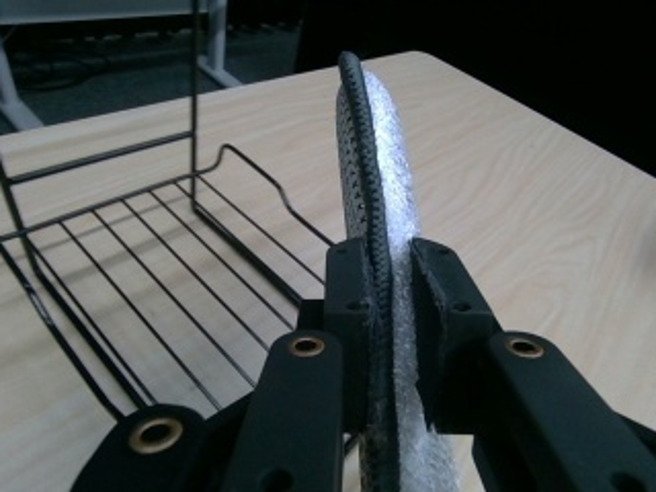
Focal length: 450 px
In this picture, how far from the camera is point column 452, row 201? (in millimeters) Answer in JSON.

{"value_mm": 399}

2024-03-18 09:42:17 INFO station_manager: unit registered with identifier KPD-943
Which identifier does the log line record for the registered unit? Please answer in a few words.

The identifier is KPD-943.

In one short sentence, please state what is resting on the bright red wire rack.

The wire rack is black rather than red, and nothing appears to be resting on it.

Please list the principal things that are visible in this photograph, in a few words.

Gripper jaws, a held flat item, wire rack, wooden-looking table

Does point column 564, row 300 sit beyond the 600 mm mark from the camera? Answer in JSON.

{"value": false}

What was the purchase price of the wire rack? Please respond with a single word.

Unknown

